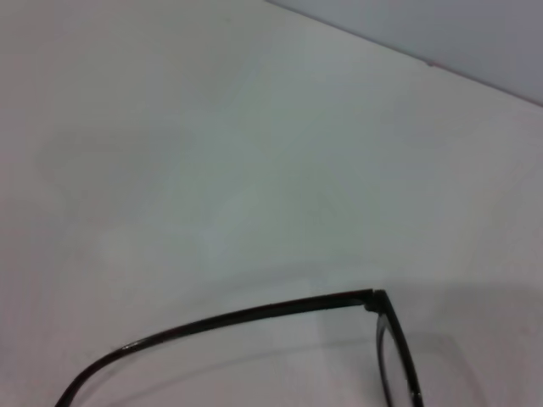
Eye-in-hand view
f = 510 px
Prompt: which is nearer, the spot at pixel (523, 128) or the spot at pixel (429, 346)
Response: The spot at pixel (429, 346)

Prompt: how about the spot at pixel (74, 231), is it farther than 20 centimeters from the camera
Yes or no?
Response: Yes

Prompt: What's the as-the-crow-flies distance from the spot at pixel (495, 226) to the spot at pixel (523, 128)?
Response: 7.4 centimeters

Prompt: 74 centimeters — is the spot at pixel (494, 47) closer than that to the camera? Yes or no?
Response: Yes

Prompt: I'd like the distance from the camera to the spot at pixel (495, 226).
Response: 28.0 centimeters

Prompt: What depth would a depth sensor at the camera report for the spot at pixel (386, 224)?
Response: 28.2 centimeters

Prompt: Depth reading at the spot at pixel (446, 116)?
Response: 32.0 centimeters

